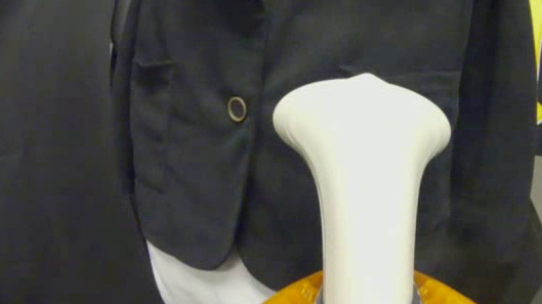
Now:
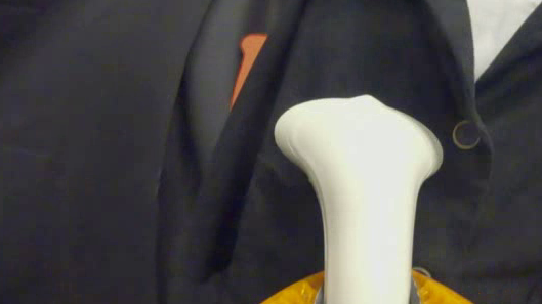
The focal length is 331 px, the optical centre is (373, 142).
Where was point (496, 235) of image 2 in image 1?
[282, 68]
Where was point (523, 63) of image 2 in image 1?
out of view
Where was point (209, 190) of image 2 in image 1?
[113, 111]
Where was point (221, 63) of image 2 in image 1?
hidden
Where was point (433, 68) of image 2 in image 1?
out of view
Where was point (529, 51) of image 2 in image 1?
out of view
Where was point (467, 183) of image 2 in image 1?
[251, 33]
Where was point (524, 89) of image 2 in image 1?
out of view
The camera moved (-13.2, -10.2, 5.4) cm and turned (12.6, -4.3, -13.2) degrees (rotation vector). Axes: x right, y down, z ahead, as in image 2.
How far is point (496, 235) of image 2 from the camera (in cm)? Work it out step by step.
Match in image 1: (282, 68)
Lens distortion: too large to triangulate
Estimated depth: about 21.8 cm
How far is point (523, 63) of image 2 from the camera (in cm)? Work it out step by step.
Match in image 1: out of view, so can't triangulate
Estimated depth: about 22.8 cm
